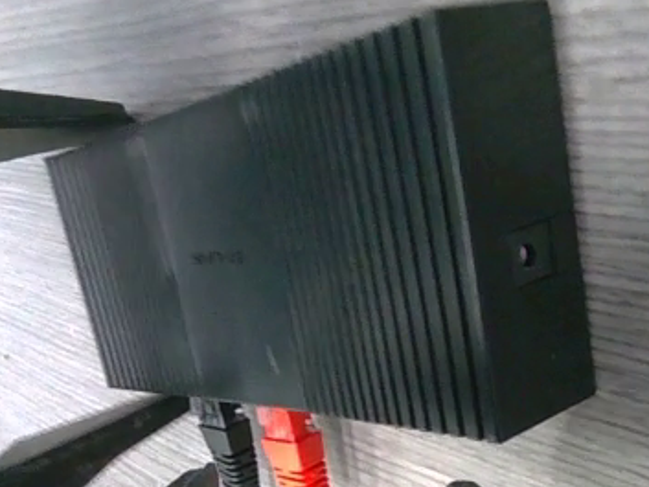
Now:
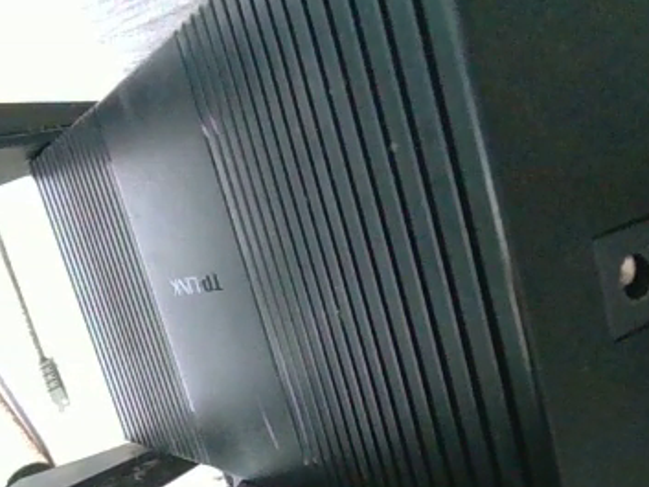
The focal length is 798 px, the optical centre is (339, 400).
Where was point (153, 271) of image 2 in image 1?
[175, 247]
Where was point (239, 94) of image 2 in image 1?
[288, 134]
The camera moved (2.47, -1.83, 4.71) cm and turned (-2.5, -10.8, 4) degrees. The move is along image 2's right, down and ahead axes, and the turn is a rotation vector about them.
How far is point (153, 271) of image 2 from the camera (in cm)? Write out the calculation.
Match in image 1: (175, 247)
Lens distortion: small
Corrected for the turn = (175, 247) rotated by (2.5, 10.8, -4) degrees = (316, 221)
Disparity in x = 316 - 153 = 163 px
Pixels from centre = 316 - 339 = -23 px
Depth = (focal length * move right - pixels from centre * move ahead) / disparity = (798 * 2.47 - (-23) * 4.71) / 163 = (1971.06 - (-108.33)) / 163 = 2079.39 / 163 = 12.8 cm
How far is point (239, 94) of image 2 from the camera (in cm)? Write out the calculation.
Match in image 1: (288, 134)
Lens distortion: small
Corrected for the turn = (288, 134) rotated by (2.5, 10.8, -4) degrees = (419, 93)
Disparity in x = 419 - 239 = 180 px
Pixels from centre = 419 - 339 = 80 px
Depth = (focal length * move right - pixels from centre * move ahead) / disparity = (798 * 2.47 - 80 * 4.71) / 180 = (1971.06 - 376.8) / 180 = 1594.26 / 180 = 8.9 cm
